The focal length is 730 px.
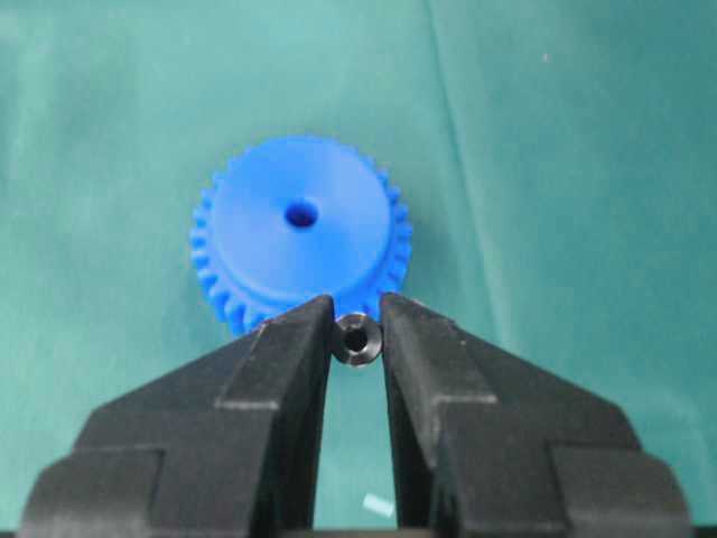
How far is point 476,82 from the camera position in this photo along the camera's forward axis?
34.2cm

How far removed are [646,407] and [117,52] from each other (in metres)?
0.275

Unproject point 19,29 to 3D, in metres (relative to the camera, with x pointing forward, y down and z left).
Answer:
(0.331, -0.114, 0.152)

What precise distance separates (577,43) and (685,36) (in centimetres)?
5.5

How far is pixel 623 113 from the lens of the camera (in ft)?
1.129

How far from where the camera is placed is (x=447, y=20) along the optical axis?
0.353 meters

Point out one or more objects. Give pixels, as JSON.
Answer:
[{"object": "gear", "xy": [300, 230]}, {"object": "shaft", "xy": [356, 340]}]

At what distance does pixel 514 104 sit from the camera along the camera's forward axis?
340mm

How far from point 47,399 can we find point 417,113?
197 millimetres

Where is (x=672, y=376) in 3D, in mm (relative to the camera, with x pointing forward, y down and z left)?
(293, 39, -128)

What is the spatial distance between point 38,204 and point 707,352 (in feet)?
0.921

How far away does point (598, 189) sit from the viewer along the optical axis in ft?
1.079

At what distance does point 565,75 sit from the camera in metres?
0.348

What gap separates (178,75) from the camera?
0.328m

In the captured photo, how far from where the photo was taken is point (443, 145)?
0.328m
